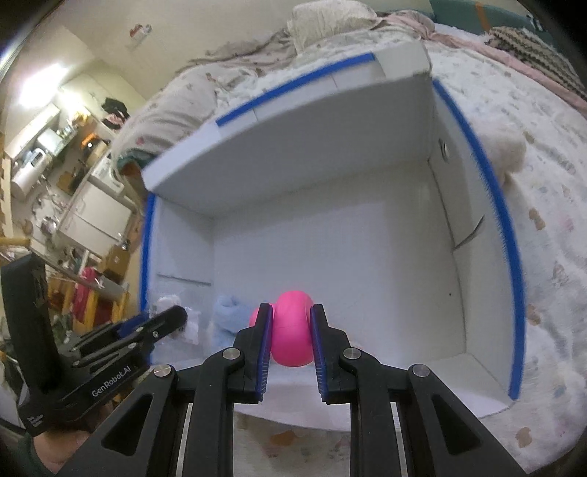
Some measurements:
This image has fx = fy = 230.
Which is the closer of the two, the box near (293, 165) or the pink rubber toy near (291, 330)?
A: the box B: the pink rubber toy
B: the pink rubber toy
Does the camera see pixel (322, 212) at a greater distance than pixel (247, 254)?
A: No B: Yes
A: No
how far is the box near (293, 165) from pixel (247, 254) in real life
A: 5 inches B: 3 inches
A: 5 inches
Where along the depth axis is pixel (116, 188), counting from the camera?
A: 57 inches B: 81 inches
B: 81 inches
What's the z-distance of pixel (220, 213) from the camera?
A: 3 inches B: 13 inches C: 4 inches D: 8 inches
B: 13 inches
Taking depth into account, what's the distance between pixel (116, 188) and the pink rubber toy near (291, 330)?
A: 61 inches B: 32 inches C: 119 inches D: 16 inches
C: 119 inches
